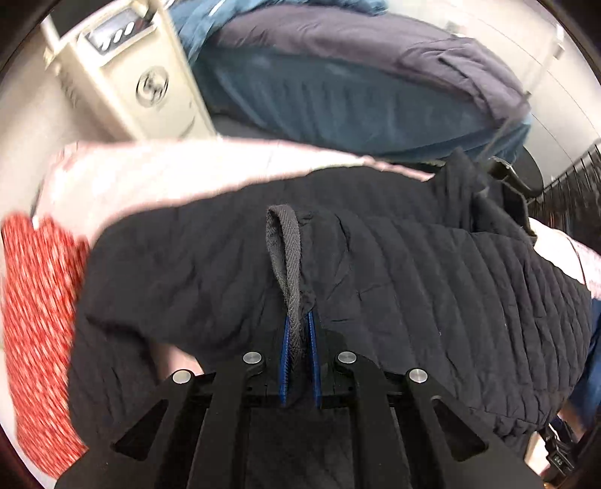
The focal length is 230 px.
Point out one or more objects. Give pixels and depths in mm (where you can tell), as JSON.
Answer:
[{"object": "pink bedspread", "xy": [157, 176], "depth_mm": 313}, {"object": "black quilted jacket", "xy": [412, 270], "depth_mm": 143}, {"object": "cream appliance", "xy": [123, 75]}, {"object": "red patterned cloth", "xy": [33, 309]}]

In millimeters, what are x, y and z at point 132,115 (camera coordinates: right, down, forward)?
(-658, -538, 600)

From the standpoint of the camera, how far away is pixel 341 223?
0.516 ft

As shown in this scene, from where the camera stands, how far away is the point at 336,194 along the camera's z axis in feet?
0.677

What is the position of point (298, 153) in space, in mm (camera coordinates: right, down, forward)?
(-3, -138, 298)

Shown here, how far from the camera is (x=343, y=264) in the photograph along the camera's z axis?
0.143 meters

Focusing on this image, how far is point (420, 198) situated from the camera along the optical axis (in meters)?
0.215

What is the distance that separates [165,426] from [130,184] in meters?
0.410

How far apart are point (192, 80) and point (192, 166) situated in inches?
32.67

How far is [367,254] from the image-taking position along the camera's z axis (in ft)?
0.478

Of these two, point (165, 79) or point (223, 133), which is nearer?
point (165, 79)

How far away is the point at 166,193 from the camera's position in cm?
30.0

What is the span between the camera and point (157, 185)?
1.005ft

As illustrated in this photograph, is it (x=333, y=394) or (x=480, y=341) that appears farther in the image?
(x=480, y=341)

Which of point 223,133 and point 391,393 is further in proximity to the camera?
point 223,133

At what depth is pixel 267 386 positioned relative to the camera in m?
0.064

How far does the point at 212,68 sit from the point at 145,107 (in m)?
0.380
